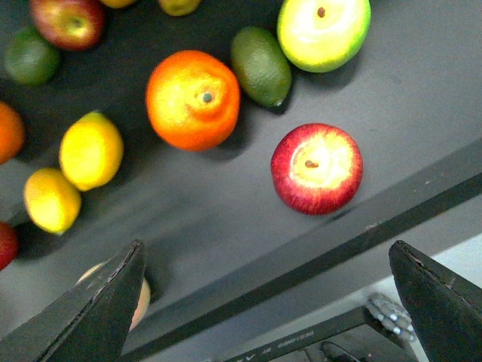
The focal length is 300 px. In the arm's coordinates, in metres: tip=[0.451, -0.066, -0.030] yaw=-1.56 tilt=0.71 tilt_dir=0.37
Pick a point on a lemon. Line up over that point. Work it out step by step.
Lemon: pixel (91, 154)
Spot straight below the gripper: (308, 234)
Gap right in the image: about -0.225 m
Gap up in the image: about 0.080 m
Image right, in the arm's axes = (cos(yaw), sin(yaw)) = (cos(-1.56), sin(-1.56)) = (0.011, -1.000)
Image up, in the arm's axes = (-sin(yaw), cos(yaw)) = (1.000, 0.011)
Move = gap right * image right + gap up * image up = -0.225 * (0.011, -1.000) + 0.080 * (1.000, 0.011) = (0.078, 0.226) m
Goal = tip + move = (0.451, -0.066) + (0.078, 0.226) = (0.529, 0.160) m
Distance to move = sqrt(0.078^2 + 0.226^2) = 0.239 m
Lined up already (within 0.02 m)? 0.239 >= 0.02, so no
